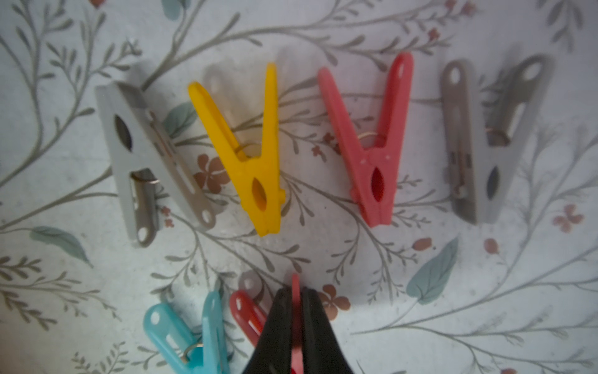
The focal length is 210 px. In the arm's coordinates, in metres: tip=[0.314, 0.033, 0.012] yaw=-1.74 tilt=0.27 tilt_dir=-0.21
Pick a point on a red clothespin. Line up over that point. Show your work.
Red clothespin: at (248, 312)
Spot straight below the gripper: (297, 302)
Error right in the image ≈ -0.023 m
Error up in the image ≈ -0.005 m
Image right, in the arm's axes = (cos(yaw), sin(yaw)) = (cos(-1.74), sin(-1.74)) = (-0.168, -0.986)
Image up, in the arm's axes = (-sin(yaw), cos(yaw)) = (0.986, -0.168)
Move = error right · image right + error up · image up = -0.023 · (-0.168, -0.986) + (-0.005) · (0.986, -0.168) = (-0.001, 0.024) m
Target = tip + move = (0.314, 0.033) + (-0.001, 0.024) = (0.313, 0.057) m
Length of the move = √((-0.001)² + 0.024²) = 0.024 m
Lined up before the move (within 0.02 m)? 0.024 ≥ 0.02, so no
